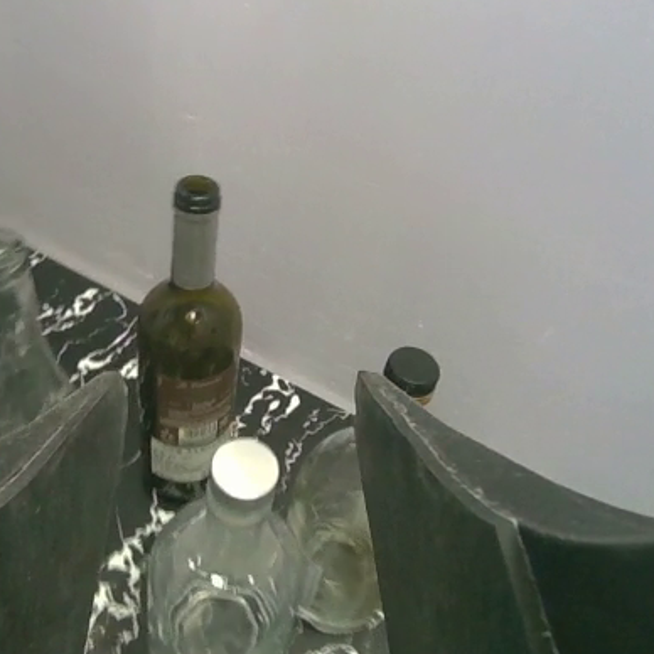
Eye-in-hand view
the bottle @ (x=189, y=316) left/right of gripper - Left
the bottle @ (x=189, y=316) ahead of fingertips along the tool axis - 19 centimeters
